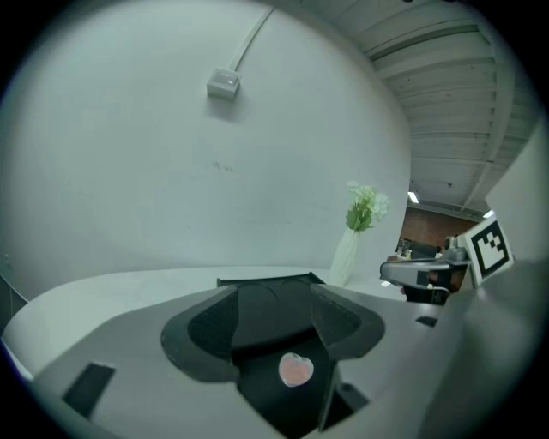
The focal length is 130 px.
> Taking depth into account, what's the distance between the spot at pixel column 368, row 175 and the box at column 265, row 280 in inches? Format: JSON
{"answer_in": 32.9}
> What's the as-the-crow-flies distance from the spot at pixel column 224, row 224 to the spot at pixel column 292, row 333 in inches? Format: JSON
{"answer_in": 13.7}
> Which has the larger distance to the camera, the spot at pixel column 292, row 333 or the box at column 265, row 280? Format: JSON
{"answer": "box at column 265, row 280"}
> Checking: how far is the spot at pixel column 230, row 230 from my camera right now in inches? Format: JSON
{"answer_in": 16.3}
